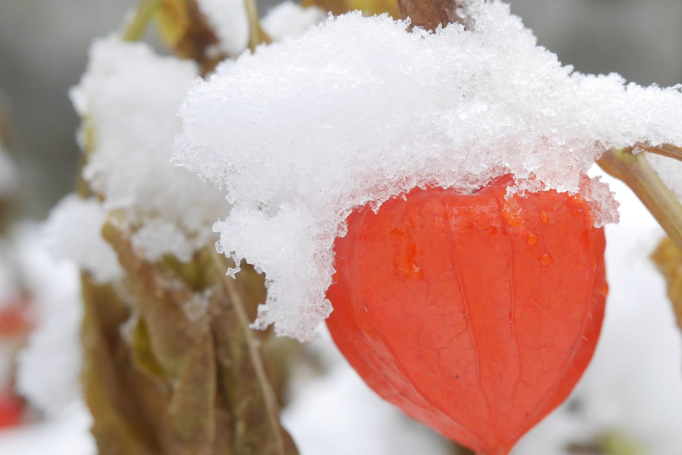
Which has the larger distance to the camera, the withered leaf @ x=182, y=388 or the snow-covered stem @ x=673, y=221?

the withered leaf

